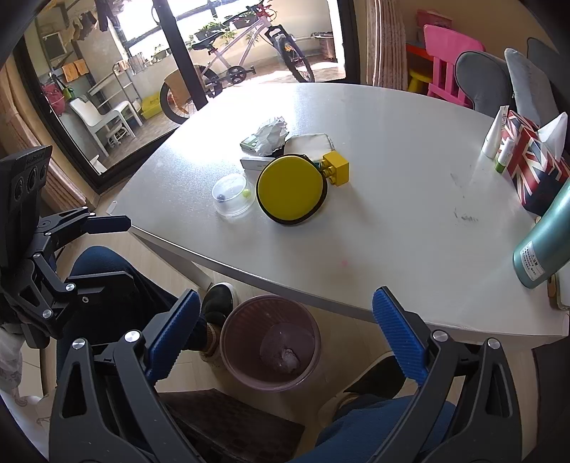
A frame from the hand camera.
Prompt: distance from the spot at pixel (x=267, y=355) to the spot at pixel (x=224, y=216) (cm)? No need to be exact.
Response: My estimate is 45 cm.

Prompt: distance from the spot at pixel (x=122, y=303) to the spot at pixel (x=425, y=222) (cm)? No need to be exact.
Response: My estimate is 42 cm.

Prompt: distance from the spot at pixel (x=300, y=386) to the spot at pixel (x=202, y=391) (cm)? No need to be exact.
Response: My estimate is 27 cm.

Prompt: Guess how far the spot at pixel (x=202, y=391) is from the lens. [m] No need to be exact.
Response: It's 0.44 m away.

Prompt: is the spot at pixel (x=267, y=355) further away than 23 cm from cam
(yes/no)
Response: Yes.

